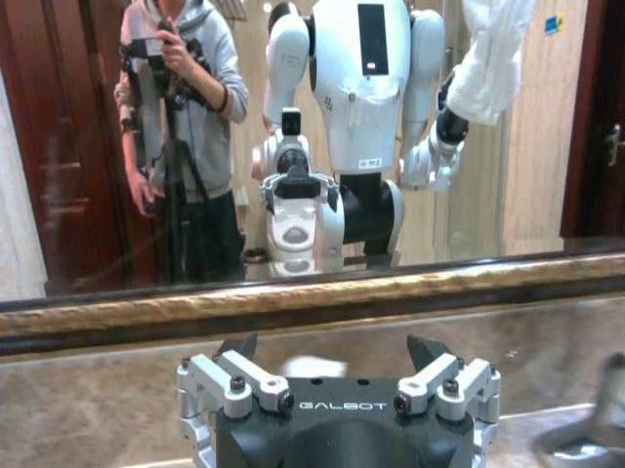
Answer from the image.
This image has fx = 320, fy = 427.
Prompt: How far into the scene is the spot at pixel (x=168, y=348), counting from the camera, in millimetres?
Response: Approx. 366 millimetres.

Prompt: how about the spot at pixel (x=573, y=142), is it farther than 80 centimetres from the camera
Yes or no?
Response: Yes.

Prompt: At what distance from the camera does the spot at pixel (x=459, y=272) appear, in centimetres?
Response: Approx. 37 centimetres.

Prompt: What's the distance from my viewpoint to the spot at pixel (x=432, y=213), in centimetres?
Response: Approx. 252 centimetres.

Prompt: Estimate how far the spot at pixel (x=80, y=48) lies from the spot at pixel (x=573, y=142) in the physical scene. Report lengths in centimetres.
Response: Approx. 232 centimetres.

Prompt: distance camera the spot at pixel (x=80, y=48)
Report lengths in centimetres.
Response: Approx. 139 centimetres.

